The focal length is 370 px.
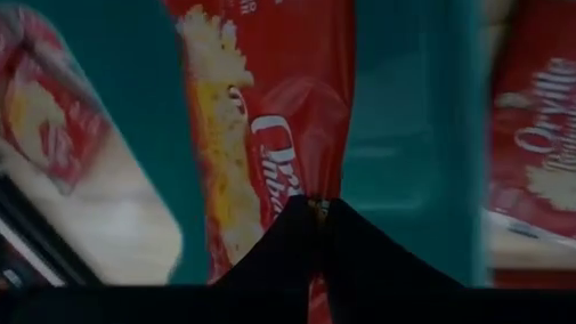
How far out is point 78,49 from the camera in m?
0.20

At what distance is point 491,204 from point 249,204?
0.575 feet

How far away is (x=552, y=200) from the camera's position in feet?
0.71

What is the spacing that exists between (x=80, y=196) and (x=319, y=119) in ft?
1.43

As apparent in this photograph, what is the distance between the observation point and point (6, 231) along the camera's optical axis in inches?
23.69

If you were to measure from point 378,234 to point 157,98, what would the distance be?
0.19 m

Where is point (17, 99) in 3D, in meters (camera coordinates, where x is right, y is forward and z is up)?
(-0.254, 0.341, 0.058)

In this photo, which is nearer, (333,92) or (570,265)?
(333,92)

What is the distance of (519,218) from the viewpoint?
23.3 cm

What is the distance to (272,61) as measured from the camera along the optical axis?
0.379 ft

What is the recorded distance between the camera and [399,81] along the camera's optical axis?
8.05 inches

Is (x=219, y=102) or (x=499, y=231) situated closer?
(x=219, y=102)

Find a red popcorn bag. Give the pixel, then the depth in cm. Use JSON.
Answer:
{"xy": [274, 91], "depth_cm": 11.6}

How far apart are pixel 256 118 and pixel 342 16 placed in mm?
42

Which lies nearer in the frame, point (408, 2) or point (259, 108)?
point (259, 108)

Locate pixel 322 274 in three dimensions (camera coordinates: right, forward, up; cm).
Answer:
(0.9, 9.9, -3.0)

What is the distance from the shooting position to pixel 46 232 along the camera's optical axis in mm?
536

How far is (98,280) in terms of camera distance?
607 millimetres
